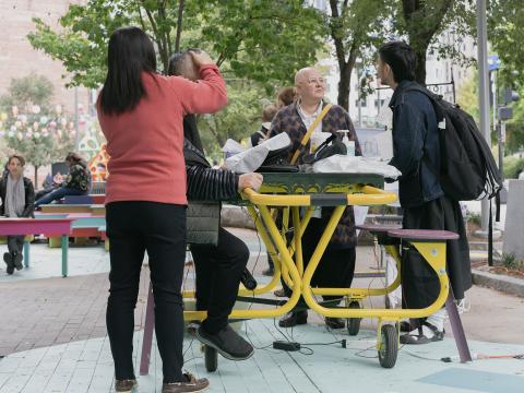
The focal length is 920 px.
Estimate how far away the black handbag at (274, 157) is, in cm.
527.7
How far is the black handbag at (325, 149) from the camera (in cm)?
539.8
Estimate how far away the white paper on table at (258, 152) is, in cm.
515.2
